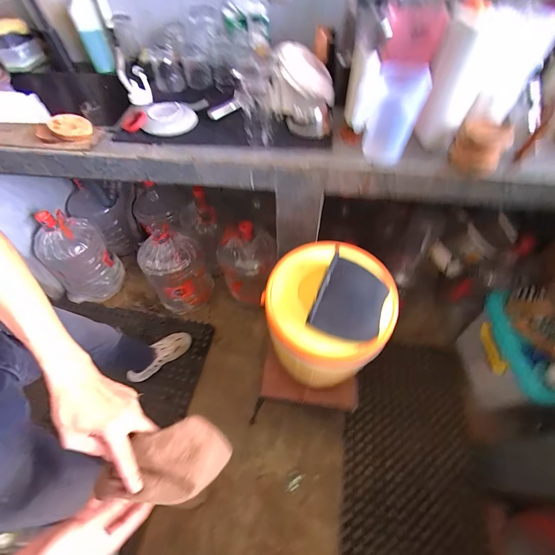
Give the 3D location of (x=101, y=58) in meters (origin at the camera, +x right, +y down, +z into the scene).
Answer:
(-0.648, -0.809, 1.043)

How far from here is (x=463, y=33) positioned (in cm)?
55.4

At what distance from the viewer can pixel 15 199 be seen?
4.217 feet

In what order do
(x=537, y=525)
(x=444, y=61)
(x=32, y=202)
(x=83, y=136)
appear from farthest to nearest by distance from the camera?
(x=32, y=202) → (x=537, y=525) → (x=83, y=136) → (x=444, y=61)

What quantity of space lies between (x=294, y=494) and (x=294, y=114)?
133.5 centimetres

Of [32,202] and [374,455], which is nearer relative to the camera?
[374,455]

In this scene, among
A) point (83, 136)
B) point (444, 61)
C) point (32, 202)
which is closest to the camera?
point (444, 61)

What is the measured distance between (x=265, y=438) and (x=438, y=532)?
0.70m

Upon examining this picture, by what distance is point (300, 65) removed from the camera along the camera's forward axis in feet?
2.73

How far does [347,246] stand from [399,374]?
0.94 meters

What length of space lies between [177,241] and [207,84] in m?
0.64

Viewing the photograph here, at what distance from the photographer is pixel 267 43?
3.197 feet

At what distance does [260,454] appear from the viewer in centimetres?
115.8

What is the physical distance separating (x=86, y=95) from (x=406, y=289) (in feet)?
5.02

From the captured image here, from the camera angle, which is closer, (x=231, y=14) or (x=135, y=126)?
(x=135, y=126)

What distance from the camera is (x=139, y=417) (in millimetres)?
392

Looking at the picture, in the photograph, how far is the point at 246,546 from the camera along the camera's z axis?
1.01m

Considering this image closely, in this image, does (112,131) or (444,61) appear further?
(112,131)

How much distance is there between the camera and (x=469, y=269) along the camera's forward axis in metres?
1.34

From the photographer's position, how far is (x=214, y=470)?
0.43 metres

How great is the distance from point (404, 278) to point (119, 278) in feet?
5.10

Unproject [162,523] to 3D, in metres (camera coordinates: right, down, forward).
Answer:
(-0.419, 0.899, 1.032)

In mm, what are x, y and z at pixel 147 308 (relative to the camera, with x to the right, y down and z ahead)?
(-737, 175, 1600)
